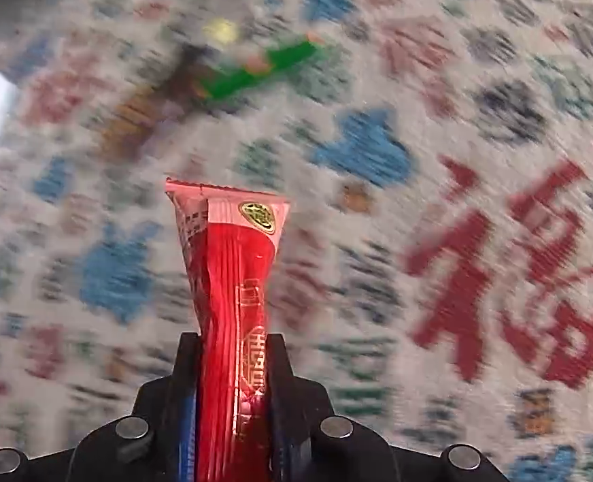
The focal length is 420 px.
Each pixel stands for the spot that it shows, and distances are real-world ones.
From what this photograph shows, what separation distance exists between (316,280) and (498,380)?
10.4 cm

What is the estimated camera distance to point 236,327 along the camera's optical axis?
0.10m

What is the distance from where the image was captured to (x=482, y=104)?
0.752 ft

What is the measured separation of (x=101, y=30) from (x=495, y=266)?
0.46 meters

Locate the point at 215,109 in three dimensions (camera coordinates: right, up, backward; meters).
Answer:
(-0.057, 0.095, -0.289)

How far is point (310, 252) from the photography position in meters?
0.22

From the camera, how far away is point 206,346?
99mm

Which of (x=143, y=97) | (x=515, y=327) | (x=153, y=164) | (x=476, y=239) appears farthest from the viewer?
(x=143, y=97)

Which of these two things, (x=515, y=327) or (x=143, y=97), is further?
(x=143, y=97)

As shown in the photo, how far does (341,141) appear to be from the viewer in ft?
0.81

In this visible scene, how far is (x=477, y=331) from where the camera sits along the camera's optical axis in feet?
0.60

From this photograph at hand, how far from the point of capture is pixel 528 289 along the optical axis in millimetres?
182

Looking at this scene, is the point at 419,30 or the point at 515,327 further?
the point at 419,30

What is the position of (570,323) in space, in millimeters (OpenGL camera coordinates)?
(134, -38, -169)

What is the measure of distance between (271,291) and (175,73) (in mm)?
213

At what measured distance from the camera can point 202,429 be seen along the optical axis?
86 millimetres

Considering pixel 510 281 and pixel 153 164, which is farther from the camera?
pixel 153 164

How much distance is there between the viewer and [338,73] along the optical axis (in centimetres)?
27.0

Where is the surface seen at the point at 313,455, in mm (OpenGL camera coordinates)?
(5, -42, -75)

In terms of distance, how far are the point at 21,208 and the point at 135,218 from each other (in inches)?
5.69

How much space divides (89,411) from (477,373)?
0.22 m

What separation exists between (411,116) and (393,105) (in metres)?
0.01

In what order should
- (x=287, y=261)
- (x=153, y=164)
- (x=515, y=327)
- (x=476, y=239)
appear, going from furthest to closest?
(x=153, y=164) → (x=287, y=261) → (x=476, y=239) → (x=515, y=327)
